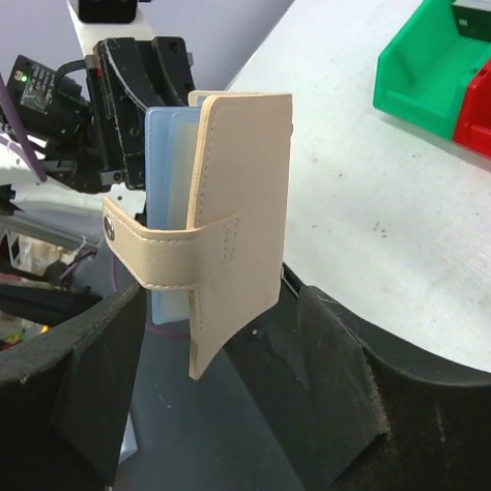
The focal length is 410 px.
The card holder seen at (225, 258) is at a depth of 16 cm.
